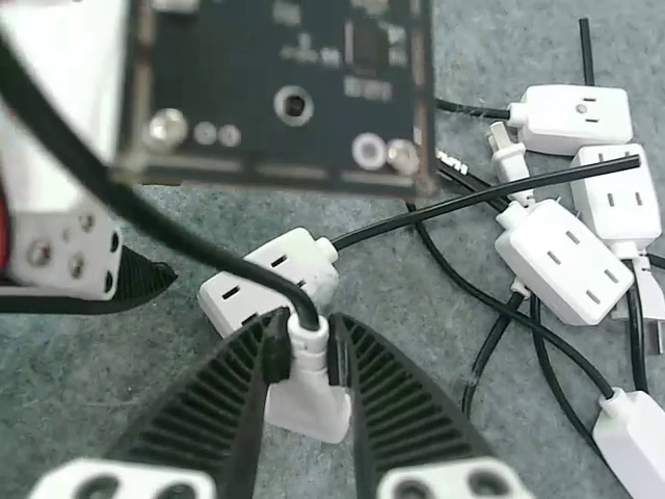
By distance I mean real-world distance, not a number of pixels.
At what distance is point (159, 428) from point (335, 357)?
0.148 ft

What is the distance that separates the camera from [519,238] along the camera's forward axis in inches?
7.53

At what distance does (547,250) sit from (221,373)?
5.63 inches

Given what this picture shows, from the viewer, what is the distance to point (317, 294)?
0.597ft

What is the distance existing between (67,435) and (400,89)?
176mm

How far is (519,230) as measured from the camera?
193 mm

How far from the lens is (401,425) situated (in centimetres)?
8.9

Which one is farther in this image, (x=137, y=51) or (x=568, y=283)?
(x=568, y=283)

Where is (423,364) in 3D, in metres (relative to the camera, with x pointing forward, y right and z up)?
(0.201, 0.035, -0.049)

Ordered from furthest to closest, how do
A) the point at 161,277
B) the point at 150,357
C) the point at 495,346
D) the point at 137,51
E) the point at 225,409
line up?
the point at 495,346
the point at 150,357
the point at 161,277
the point at 225,409
the point at 137,51

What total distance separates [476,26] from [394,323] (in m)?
0.174

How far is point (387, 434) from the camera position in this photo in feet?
0.286

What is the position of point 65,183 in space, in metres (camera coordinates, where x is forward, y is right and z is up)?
(0.076, -0.045, 0.011)

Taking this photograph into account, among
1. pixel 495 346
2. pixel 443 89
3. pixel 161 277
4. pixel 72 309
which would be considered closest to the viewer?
pixel 72 309

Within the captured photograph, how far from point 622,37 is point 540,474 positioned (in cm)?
25.1

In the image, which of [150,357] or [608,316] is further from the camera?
[608,316]

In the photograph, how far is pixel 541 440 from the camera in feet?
0.662

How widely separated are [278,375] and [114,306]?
0.054 meters

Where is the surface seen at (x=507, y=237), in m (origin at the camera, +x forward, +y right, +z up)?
(0.194, 0.068, 0.005)

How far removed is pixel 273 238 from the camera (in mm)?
204

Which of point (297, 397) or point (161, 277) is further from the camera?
point (161, 277)

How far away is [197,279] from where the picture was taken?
19.3cm

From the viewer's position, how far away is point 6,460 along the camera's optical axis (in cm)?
16.4
